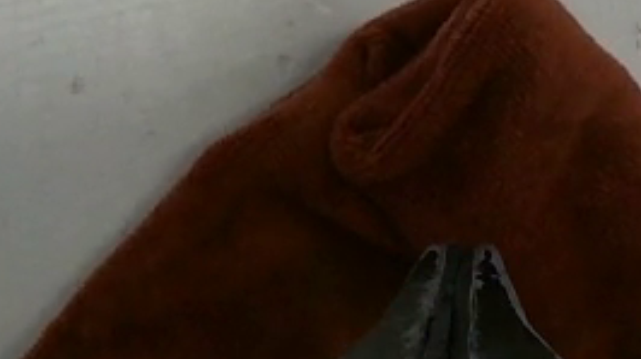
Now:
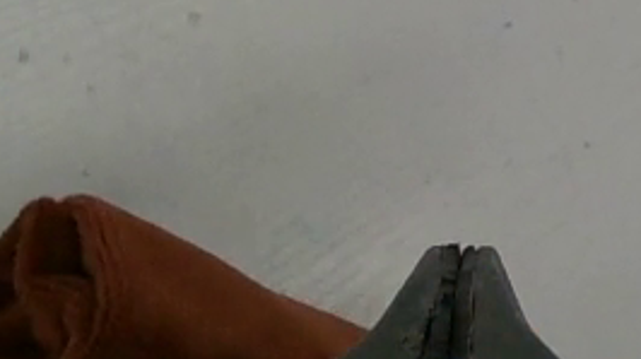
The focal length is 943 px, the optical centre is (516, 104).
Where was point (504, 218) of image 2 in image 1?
hidden
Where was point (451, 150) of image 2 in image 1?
hidden
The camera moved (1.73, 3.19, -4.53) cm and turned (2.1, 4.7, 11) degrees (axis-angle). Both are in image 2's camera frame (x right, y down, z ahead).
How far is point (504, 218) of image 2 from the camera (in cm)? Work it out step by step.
Match in image 1: hidden, so can't triangulate
Depth by eye ≈ 29.2 cm
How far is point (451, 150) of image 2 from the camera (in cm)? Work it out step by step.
Match in image 1: hidden, so can't triangulate
Depth by eye ≈ 28.4 cm
